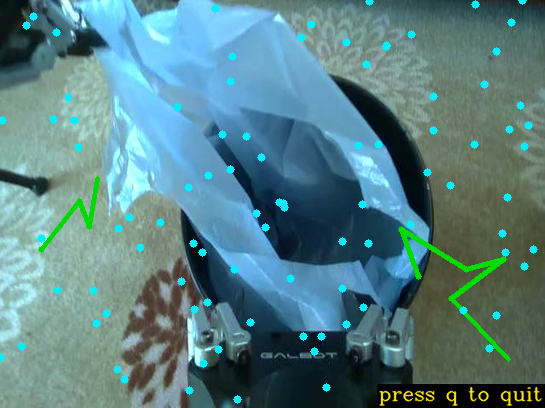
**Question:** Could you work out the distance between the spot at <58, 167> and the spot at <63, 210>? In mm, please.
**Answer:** 104 mm

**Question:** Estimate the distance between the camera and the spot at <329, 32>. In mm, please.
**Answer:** Maybe 725 mm.

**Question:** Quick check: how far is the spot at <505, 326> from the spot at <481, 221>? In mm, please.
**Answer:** It's about 135 mm.

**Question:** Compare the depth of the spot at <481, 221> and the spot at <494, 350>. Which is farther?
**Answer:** The spot at <481, 221> is the farther one.

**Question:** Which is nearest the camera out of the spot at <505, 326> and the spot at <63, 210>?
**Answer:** Should be the spot at <505, 326>.

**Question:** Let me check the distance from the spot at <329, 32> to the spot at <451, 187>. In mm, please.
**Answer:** They're about 424 mm apart.

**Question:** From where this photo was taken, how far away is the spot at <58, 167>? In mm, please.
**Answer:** Close to 631 mm.

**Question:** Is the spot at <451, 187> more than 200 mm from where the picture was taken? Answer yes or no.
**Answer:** yes

